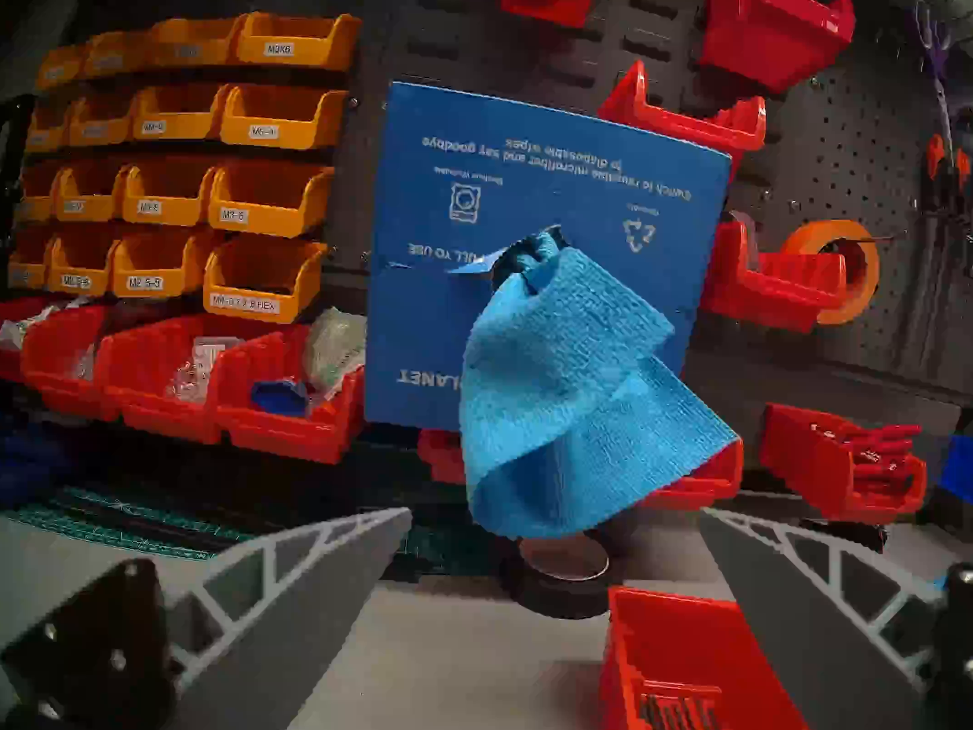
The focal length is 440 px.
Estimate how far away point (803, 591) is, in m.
0.071
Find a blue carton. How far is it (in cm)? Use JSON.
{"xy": [478, 171], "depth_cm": 21.7}
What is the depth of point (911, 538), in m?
0.584
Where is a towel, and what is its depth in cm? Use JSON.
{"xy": [547, 388], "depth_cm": 15.7}
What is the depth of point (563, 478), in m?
0.179
